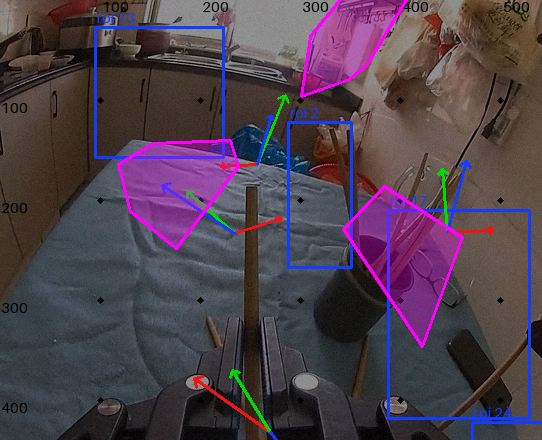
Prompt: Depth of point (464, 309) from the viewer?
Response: approx. 428 mm

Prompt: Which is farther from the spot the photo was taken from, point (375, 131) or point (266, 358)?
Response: point (375, 131)

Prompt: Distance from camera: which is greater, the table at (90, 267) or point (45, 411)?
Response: the table at (90, 267)

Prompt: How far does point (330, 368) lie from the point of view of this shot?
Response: approx. 271 mm

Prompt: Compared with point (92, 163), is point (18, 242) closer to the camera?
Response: yes

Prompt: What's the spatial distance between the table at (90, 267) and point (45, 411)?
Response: approx. 171 mm

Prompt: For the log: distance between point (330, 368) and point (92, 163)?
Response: approx. 1711 mm

